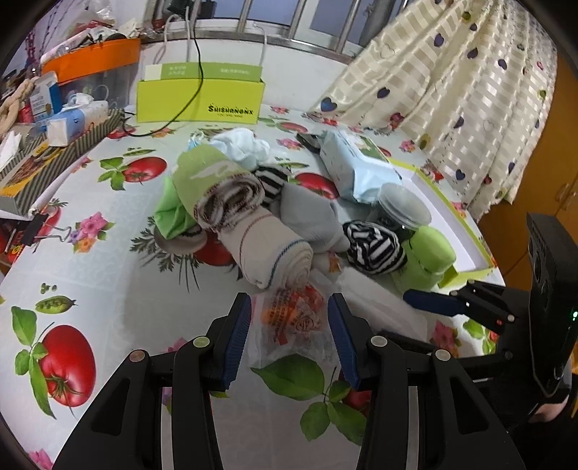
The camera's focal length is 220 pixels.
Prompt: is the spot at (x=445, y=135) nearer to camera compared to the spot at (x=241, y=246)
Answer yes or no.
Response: no

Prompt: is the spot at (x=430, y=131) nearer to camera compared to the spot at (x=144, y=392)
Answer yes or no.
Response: no

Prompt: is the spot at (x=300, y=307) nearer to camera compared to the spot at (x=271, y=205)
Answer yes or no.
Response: yes

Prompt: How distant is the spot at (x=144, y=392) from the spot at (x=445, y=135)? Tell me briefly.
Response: About 33.8 inches.

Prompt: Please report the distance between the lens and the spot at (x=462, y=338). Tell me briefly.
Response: Its depth is about 7.2 inches.

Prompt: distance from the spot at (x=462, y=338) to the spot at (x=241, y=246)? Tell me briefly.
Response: It comes to 10.4 inches.

